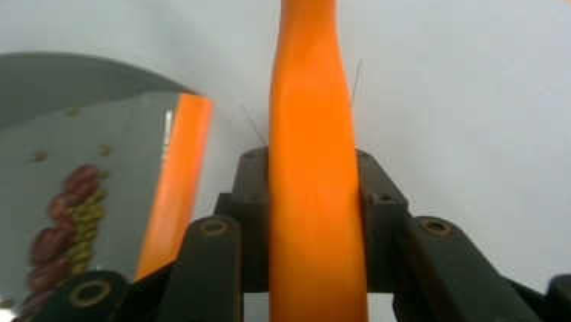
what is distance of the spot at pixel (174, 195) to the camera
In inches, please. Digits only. 5.9
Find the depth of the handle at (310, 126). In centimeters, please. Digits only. 8.9
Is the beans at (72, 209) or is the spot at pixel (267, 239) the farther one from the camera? beans at (72, 209)
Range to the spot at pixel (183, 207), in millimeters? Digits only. 152
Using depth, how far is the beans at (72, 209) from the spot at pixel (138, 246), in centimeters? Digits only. 3.7
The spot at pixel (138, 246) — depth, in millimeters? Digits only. 150
